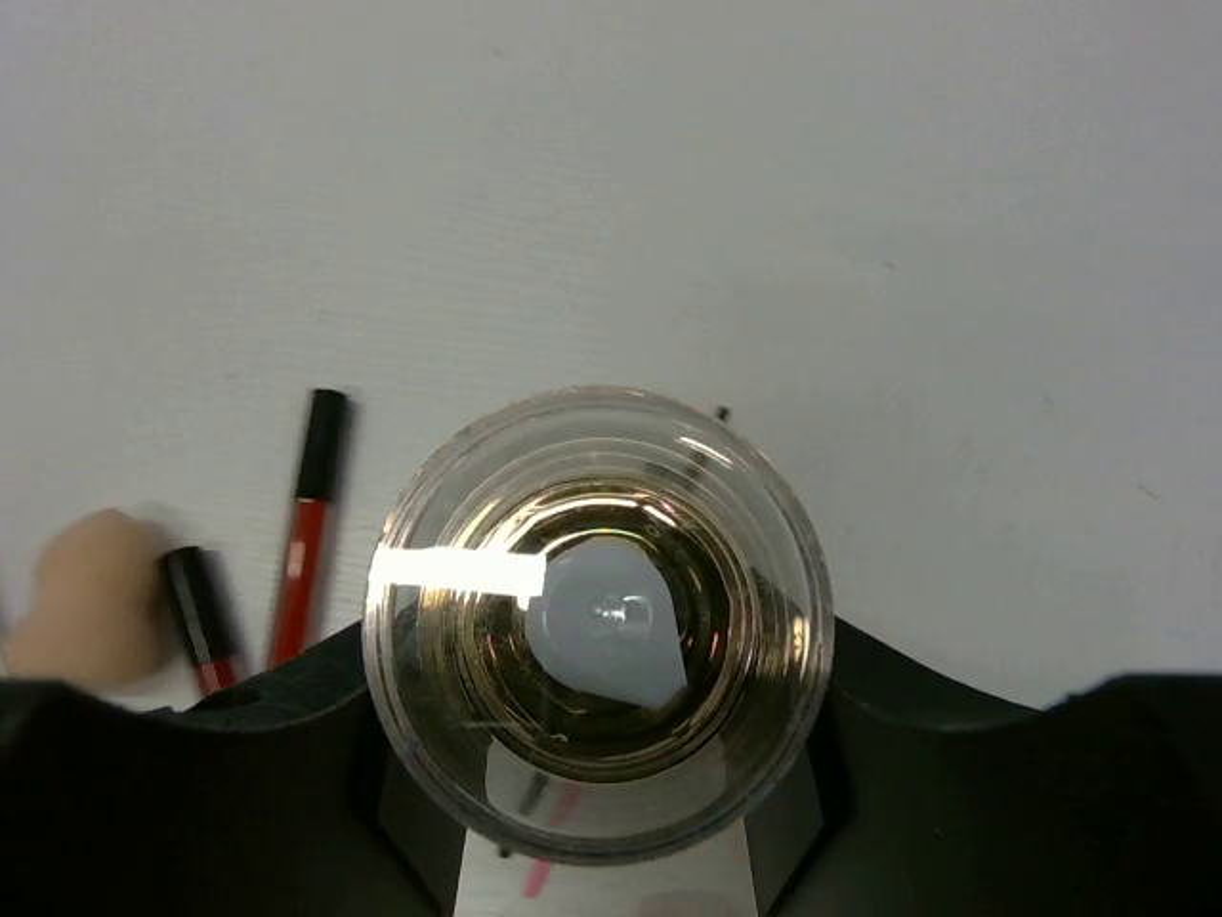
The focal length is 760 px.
Q1. If the peach sponge slid steadily rightward across the picture while the amber bottle at <598, 623> stayed put, would their side-to-side gap shrink at first?
A1. yes

Q2. In a left-right flipped copy of this picture, which side would the amber bottle at <598, 623> be on relative to the peach sponge, left or right?
A2. left

Q3. If the amber bottle at <598, 623> is ranked as more distant from the camera than the peach sponge, is that ranking correct or wrong?
A3. wrong

